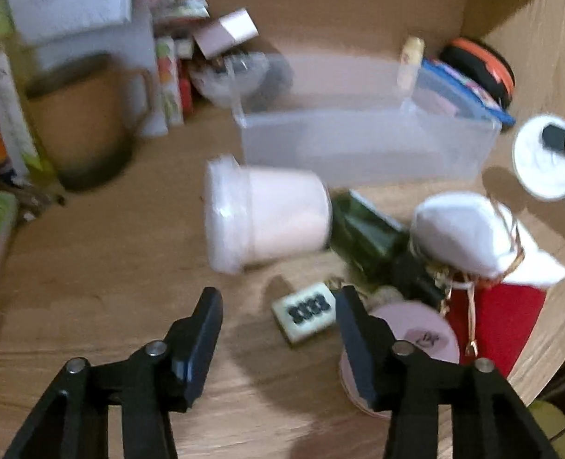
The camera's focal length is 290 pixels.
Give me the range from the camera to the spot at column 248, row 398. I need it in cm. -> 13.0
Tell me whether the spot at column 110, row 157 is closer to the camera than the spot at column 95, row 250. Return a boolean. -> false
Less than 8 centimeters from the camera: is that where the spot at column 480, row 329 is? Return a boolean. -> false
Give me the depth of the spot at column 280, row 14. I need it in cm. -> 32.7
